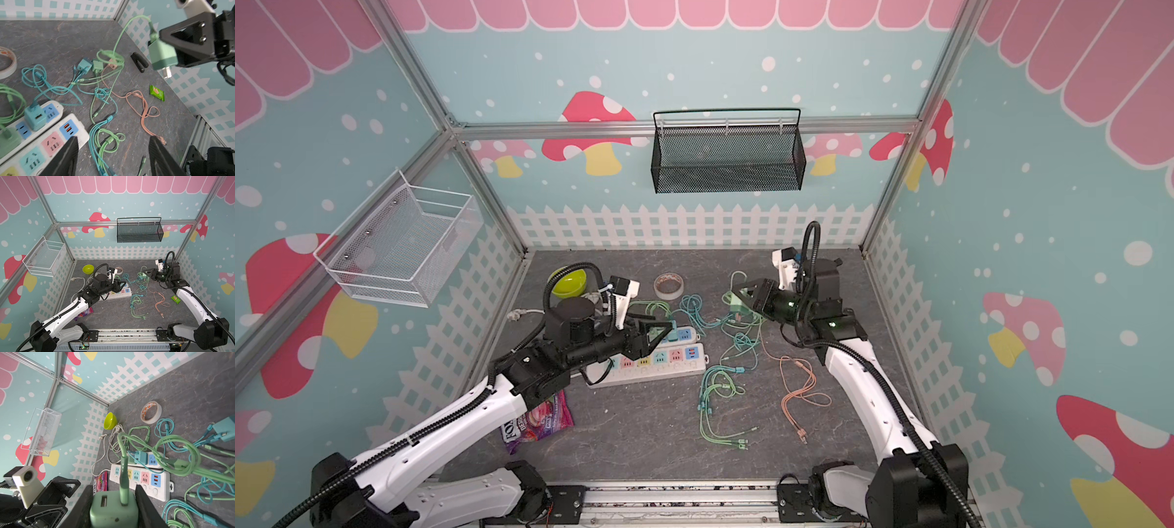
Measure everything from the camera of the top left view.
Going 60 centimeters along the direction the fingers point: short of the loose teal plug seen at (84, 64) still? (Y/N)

N

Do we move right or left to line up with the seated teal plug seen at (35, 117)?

left

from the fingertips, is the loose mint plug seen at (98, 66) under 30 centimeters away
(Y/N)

N

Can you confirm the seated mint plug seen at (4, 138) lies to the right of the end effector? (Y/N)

N

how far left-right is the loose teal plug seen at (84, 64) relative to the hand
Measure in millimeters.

left by 95 millimeters

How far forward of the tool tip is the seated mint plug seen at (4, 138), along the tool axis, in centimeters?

7.3 centimeters

